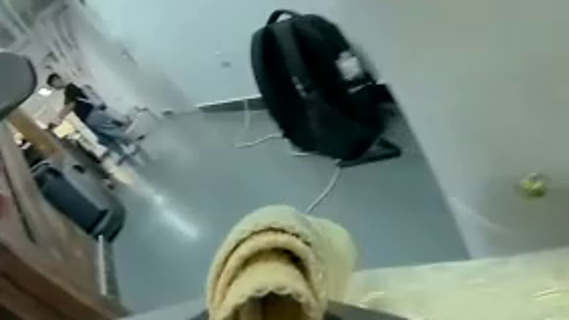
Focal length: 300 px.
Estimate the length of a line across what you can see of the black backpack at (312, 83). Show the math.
Real size ~ 52.1 cm
Edges: (267, 25), (366, 152)
Size in pixels = sqrt((366 - 267)**2 + (152 - 25)**2) = 161 px
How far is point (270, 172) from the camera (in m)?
1.348
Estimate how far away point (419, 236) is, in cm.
67.3
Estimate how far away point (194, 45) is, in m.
1.881
